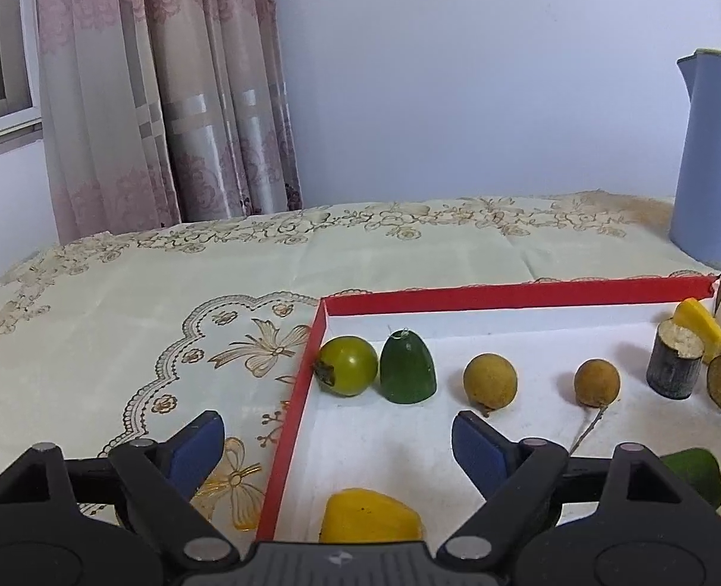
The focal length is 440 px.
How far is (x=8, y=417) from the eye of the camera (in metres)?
0.245

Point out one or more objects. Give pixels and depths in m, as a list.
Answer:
- red tray (516, 294): 0.286 m

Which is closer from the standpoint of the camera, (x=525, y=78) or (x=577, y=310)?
(x=577, y=310)

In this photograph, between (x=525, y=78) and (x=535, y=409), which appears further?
(x=525, y=78)

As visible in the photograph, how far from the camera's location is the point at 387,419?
0.234m

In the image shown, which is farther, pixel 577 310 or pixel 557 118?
pixel 557 118

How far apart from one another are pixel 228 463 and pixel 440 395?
12.3cm

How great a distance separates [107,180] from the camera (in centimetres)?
72.8

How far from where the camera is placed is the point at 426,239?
1.494 ft

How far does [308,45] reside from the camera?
1124 millimetres

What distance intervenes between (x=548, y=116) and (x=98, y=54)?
1036 mm

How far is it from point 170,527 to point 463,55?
1191 mm

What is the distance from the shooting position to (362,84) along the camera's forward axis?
3.723ft

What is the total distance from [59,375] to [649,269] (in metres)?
0.534

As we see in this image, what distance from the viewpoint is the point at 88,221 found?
0.749 meters

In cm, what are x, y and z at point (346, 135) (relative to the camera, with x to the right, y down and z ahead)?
(-3.7, -45.0, 122.0)

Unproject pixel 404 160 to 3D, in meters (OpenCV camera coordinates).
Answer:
(0.124, -0.368, 1.196)

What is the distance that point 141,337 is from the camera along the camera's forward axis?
33.4 centimetres
